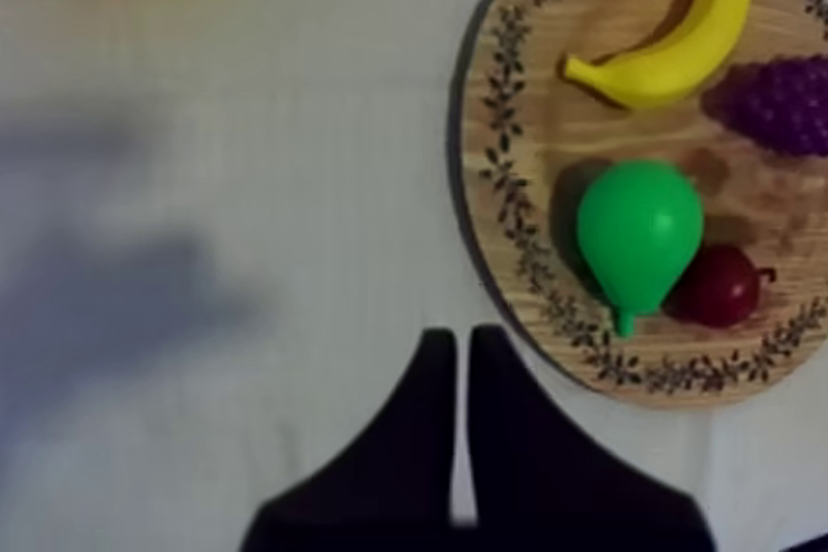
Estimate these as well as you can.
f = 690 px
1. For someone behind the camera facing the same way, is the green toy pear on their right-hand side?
yes
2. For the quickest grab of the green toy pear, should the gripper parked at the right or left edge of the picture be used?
right
